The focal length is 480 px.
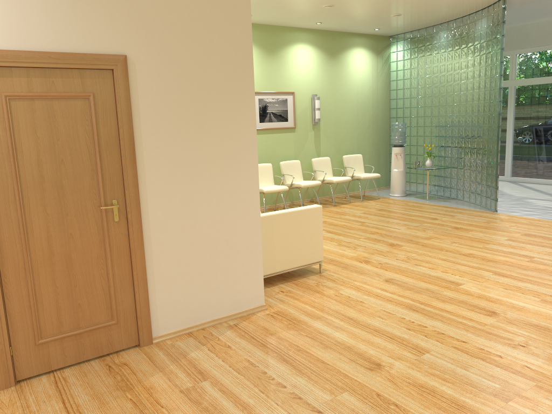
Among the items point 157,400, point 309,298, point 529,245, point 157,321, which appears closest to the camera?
point 157,400

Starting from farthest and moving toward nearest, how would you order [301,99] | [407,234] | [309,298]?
[301,99], [407,234], [309,298]

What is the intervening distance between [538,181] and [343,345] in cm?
925

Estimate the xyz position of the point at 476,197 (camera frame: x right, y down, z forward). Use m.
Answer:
(3.62, -0.17, 8.64)

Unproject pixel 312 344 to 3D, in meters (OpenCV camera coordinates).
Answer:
(0.27, 1.02, 3.54)

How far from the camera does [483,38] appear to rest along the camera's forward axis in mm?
8086

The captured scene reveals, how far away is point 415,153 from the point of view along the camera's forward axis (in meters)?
10.2

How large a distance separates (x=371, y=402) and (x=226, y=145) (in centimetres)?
215

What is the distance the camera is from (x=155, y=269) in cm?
360

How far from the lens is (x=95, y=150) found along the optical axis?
325 cm

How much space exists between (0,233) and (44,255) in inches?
11.8

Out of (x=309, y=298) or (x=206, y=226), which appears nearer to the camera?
(x=206, y=226)

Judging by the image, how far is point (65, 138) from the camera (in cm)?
313

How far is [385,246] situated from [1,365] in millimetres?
4446

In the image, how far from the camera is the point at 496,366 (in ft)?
10.3

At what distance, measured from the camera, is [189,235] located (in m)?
3.72

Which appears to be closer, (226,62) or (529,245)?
(226,62)

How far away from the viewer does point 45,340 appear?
3211mm

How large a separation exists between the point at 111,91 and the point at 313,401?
7.86 feet

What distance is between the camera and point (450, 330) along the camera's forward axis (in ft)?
12.1

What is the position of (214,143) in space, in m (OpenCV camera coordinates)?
(-0.48, -0.50, 3.75)

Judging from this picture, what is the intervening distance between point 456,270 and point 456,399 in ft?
8.11

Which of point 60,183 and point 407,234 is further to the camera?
point 407,234
